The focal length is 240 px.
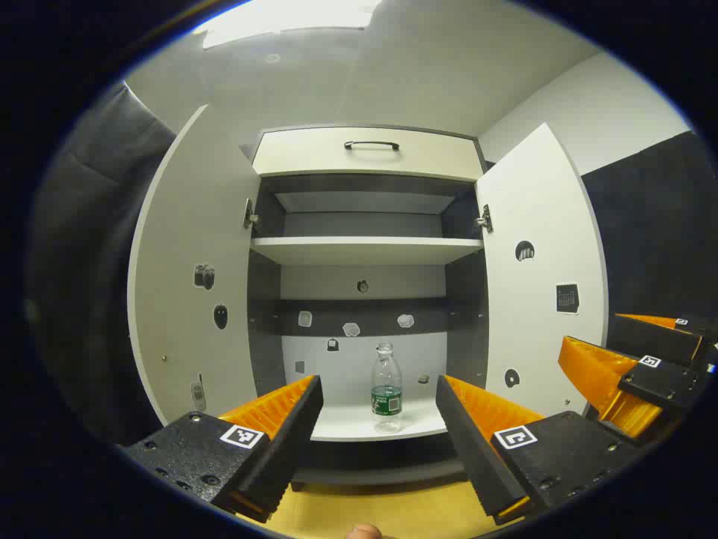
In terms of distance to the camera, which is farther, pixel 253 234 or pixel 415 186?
pixel 415 186

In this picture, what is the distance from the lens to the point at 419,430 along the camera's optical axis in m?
0.366

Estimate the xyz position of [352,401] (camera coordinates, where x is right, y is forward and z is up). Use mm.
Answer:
(-26, 556, -404)

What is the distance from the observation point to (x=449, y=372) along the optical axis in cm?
57.5

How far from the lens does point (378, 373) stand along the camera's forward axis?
1.306 ft

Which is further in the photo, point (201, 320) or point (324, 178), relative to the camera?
point (324, 178)

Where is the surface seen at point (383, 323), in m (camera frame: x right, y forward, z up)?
(0.065, 0.634, -0.166)

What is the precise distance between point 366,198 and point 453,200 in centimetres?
22.9

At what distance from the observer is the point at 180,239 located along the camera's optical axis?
209 millimetres

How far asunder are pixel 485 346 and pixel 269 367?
0.475 metres

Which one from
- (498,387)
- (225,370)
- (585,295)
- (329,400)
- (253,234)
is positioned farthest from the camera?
(329,400)

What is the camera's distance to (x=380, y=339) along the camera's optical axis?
0.626 metres

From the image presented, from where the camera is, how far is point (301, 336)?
0.631m

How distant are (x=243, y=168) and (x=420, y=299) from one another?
0.561m

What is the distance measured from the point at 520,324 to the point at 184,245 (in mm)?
471

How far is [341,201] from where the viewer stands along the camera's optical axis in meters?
0.605

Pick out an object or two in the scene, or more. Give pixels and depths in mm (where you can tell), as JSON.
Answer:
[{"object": "clear plastic bottle", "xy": [387, 388]}, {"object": "white cabinet doors", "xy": [544, 277], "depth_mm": 255}]

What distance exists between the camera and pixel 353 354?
0.619m
